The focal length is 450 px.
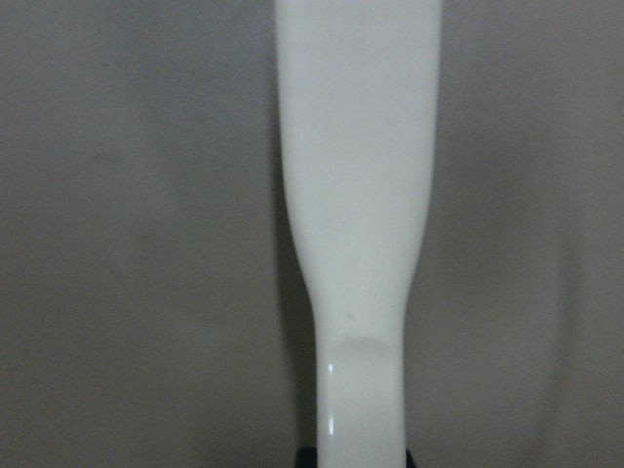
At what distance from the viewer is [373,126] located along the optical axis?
0.456ft

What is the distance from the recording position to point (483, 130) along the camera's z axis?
212 millimetres

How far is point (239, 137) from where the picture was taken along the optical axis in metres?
0.211

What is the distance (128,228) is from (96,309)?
0.143ft

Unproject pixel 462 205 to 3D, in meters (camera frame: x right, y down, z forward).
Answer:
(0.072, -0.013, 0.216)

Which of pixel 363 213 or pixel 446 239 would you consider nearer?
pixel 363 213

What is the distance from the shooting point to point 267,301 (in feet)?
0.723

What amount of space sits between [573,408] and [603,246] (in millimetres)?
84

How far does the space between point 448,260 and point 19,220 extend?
207mm

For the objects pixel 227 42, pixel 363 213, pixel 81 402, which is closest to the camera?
pixel 363 213

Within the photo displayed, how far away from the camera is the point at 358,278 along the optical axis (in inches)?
5.55

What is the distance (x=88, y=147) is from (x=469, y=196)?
18.1 cm

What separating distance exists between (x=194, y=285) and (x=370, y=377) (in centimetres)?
11.0

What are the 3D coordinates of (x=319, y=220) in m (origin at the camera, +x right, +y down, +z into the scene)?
(0.002, -0.004, 0.143)

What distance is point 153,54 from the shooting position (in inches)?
8.09

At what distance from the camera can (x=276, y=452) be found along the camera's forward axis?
23.0 centimetres

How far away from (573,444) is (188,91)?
0.857 ft

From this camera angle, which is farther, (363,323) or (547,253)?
(547,253)

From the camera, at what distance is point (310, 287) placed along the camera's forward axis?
0.148 meters

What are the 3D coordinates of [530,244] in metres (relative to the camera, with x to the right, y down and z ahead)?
(0.106, 0.006, 0.219)

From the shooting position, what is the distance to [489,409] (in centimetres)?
23.0

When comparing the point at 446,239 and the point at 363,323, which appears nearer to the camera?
the point at 363,323

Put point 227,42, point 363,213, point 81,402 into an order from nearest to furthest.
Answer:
point 363,213, point 227,42, point 81,402
